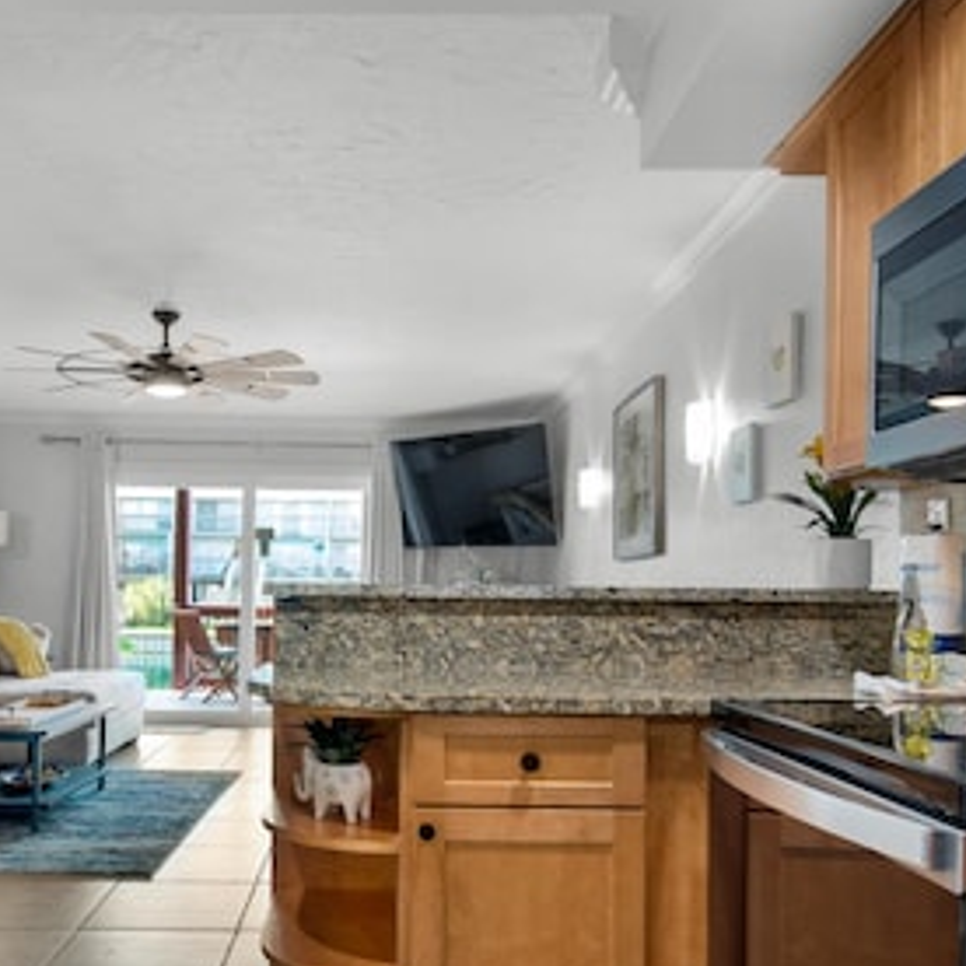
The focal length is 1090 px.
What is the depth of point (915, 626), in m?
2.059
